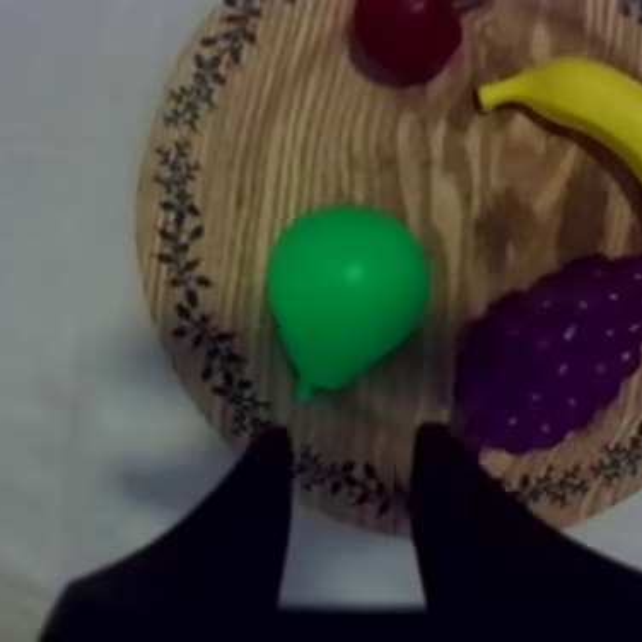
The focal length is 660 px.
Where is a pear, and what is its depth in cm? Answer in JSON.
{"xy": [349, 308], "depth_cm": 26.6}
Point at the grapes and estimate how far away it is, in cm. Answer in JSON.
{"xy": [564, 350], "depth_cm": 27.0}
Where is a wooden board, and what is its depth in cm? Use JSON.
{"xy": [279, 152], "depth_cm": 31.6}
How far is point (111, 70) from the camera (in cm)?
32.1
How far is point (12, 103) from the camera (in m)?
0.327
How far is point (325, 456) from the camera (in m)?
0.329
